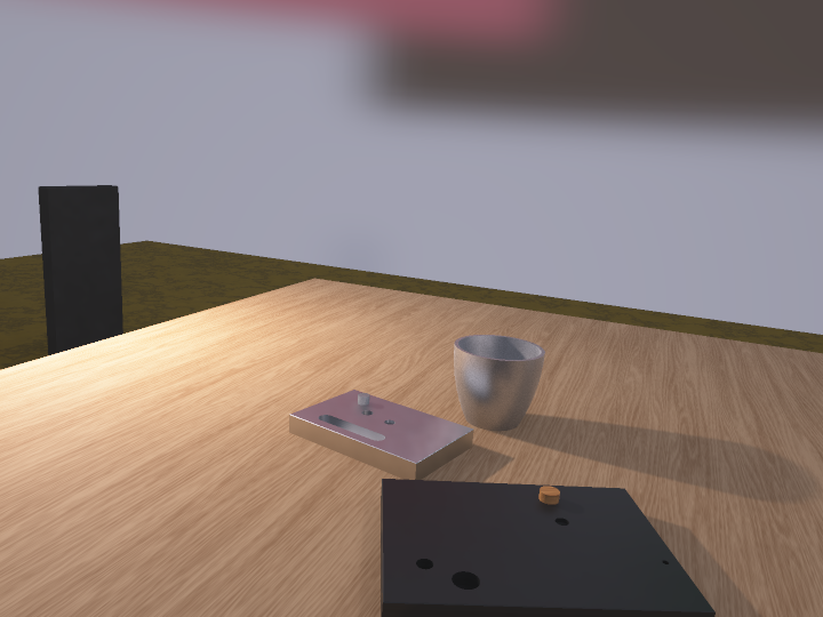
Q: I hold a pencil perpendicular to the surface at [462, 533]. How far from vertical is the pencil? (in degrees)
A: 0
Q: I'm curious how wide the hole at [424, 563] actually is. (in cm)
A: 1.2
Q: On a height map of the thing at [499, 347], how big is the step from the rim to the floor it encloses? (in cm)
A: 7.9
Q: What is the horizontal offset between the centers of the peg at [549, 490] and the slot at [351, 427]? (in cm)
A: 20.7
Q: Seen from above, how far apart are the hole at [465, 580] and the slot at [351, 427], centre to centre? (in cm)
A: 24.6
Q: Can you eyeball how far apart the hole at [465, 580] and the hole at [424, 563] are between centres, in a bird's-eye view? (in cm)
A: 3.0
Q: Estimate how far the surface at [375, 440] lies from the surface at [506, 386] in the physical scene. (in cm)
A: 14.8
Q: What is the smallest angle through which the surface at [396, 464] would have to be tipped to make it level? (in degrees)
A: 90
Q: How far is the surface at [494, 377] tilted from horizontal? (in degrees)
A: 85
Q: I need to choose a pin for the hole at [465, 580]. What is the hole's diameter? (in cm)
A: 1.8
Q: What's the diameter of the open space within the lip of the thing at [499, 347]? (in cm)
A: 9.1
